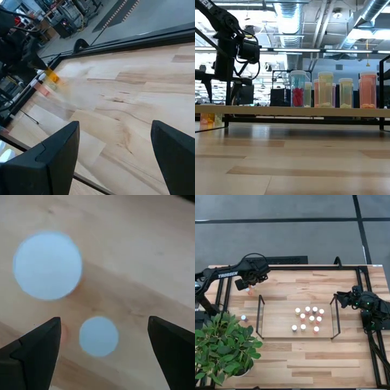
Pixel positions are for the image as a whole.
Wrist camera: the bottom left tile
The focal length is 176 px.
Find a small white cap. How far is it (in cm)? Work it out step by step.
Pixel: (98, 336)
Edges: (79, 336), (118, 336)
Span in the image = 118 − 79 = 39 px
Physical span ≈ 2.6 cm
Distance = focal length × physical span / span in the image = 176 × 2.6 / 39 = 11.7 cm
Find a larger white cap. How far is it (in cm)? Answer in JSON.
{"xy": [46, 265], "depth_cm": 11.2}
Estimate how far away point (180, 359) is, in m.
0.074
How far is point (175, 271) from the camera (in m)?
0.178
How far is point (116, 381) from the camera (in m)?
0.182
